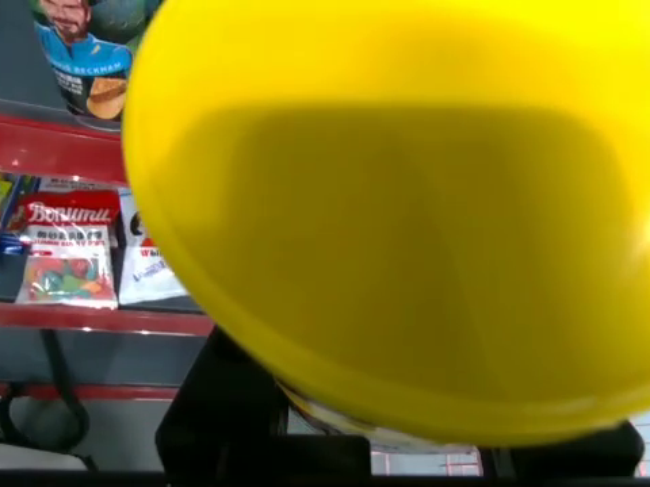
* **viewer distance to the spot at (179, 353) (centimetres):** 102.8
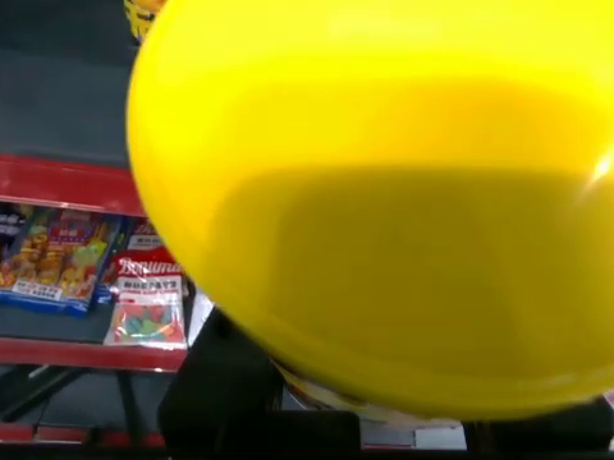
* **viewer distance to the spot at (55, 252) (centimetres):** 73.5
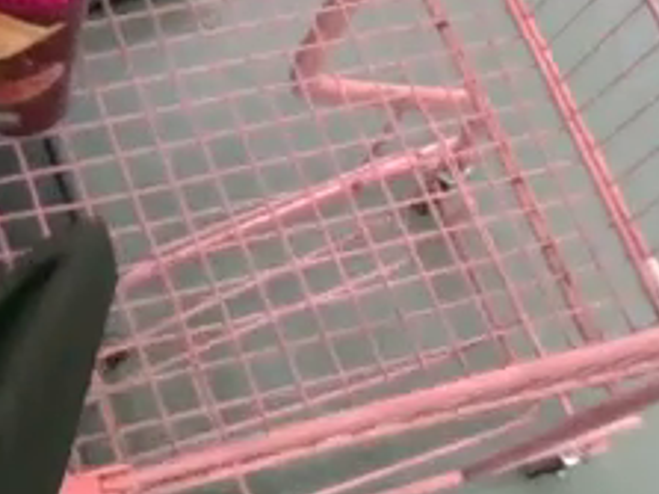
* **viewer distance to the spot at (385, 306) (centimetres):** 118.6
